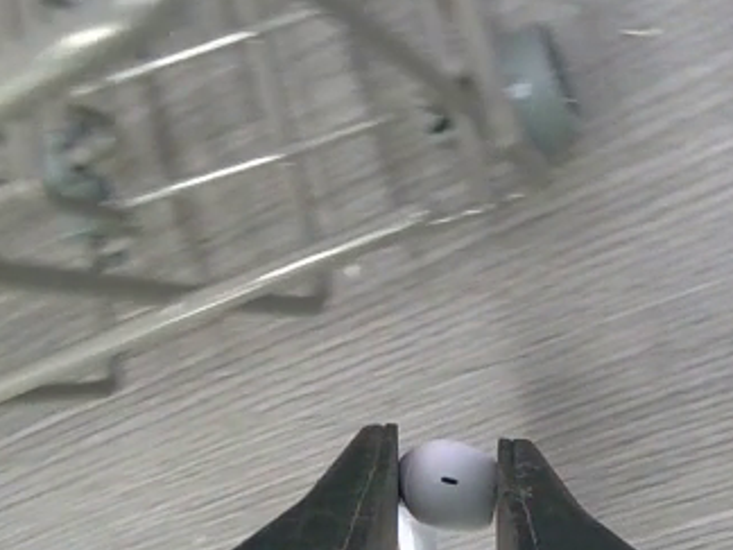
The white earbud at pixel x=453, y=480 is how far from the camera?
About 0.136 m.
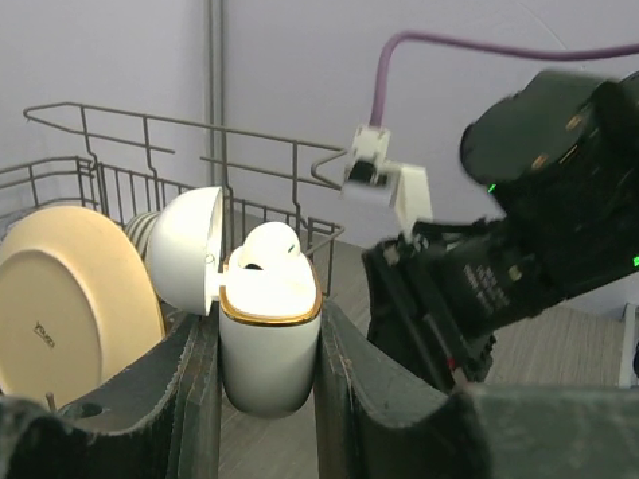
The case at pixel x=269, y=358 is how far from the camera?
About 0.109 m.
